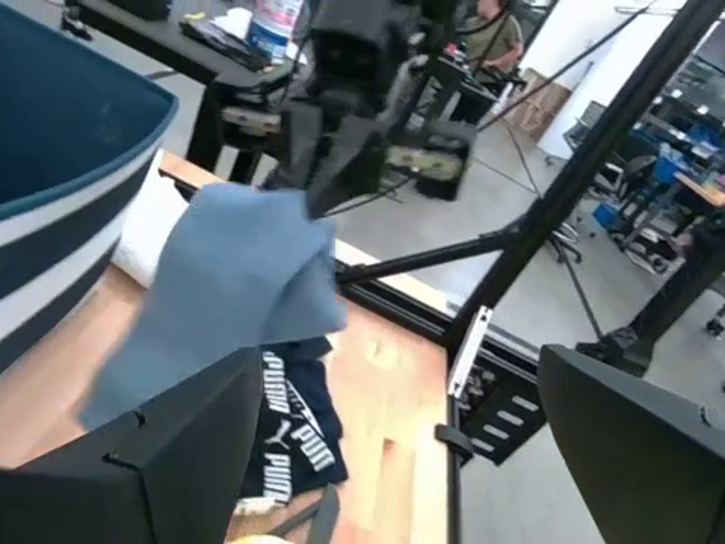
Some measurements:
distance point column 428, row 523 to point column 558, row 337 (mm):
2968
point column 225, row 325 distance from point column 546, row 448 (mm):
2379
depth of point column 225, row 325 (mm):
281
